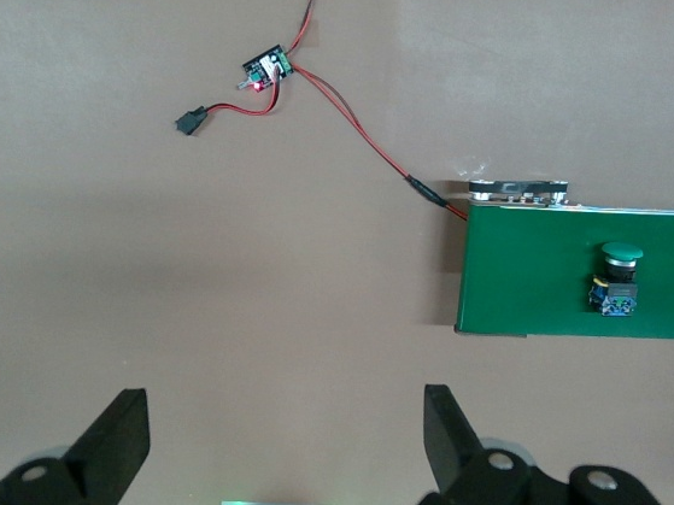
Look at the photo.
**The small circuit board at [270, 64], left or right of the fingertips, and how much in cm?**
left 4.5

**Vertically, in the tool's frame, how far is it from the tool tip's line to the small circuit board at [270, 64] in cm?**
up 20.7

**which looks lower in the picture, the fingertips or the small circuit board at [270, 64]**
the fingertips

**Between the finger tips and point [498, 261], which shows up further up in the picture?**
point [498, 261]

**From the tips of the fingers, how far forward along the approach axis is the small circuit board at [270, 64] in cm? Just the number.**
38.5

